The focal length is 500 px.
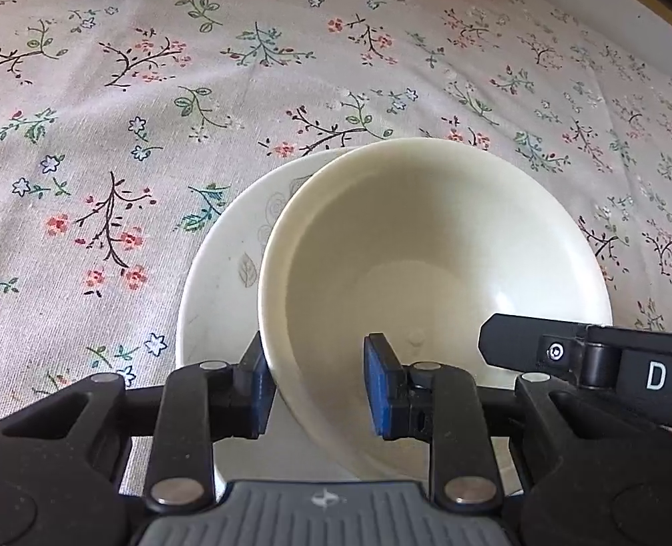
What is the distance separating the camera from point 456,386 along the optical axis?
9.6 cm

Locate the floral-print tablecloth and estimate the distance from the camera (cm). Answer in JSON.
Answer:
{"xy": [61, 111], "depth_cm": 21.4}

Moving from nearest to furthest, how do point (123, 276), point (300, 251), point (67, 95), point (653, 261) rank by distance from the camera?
point (300, 251) → point (123, 276) → point (67, 95) → point (653, 261)

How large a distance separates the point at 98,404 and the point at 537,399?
83 mm

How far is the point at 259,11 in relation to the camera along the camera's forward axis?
292 mm

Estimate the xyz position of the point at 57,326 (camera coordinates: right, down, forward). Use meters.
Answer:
(-0.112, 0.023, 0.178)

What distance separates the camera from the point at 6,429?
69mm

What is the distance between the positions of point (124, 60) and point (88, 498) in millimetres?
257

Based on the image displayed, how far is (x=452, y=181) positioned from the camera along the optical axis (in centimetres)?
17.2

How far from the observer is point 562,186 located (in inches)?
12.44

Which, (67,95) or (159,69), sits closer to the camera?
(67,95)

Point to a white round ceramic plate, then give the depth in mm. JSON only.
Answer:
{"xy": [221, 271], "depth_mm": 171}

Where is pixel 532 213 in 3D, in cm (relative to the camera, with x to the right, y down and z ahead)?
(7.1, -2.0, 16.8)

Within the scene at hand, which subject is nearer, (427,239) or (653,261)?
(427,239)

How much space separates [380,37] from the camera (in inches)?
12.19

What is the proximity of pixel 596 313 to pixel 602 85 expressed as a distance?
0.39 m

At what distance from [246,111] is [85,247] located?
113 mm

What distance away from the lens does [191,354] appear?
15.4cm

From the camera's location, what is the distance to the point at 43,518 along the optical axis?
1.98 inches
